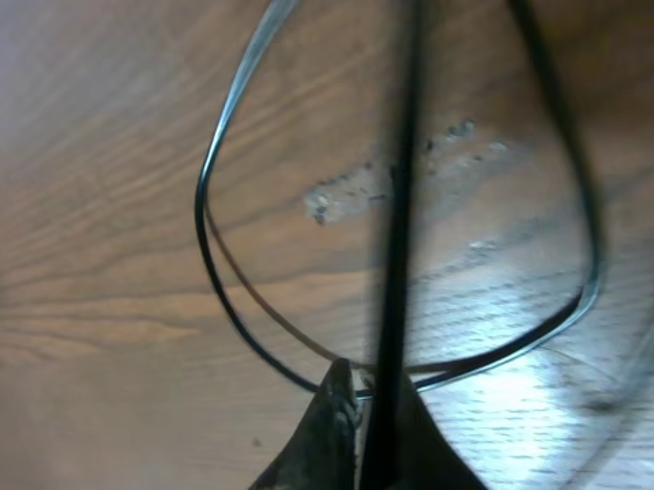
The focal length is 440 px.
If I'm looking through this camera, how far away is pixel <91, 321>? 0.307 metres
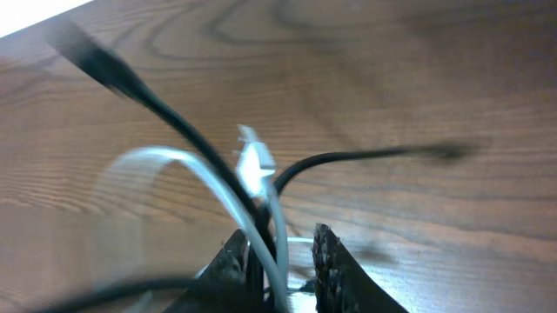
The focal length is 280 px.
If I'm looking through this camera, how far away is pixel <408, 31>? 0.259 metres
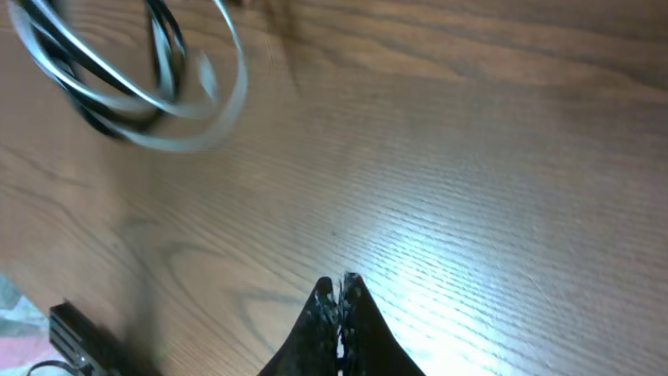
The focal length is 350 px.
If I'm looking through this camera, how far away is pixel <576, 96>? 0.179 metres
